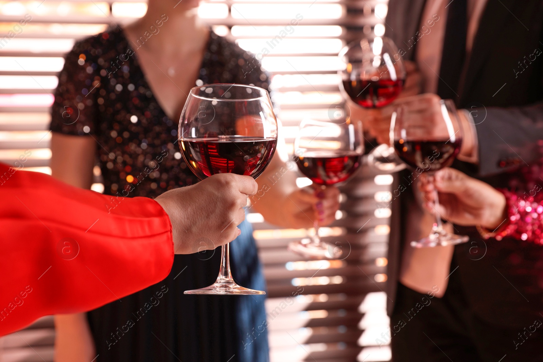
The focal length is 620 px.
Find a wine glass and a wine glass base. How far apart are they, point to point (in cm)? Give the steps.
Wine glass: at (227, 146), depth ≈ 65.2 cm
Wine glass base: at (224, 290), depth ≈ 64.7 cm
Offset in the image plane ≈ 14.9 cm
Depth offset = 65.2 − 64.7 = 0.5 cm
Total distance = √(offset in the image plane² + depth offset²) = √(14.9² + 0.5²) = 14.9 cm
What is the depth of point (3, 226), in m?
0.534
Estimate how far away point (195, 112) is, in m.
0.658
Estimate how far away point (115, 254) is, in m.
0.573
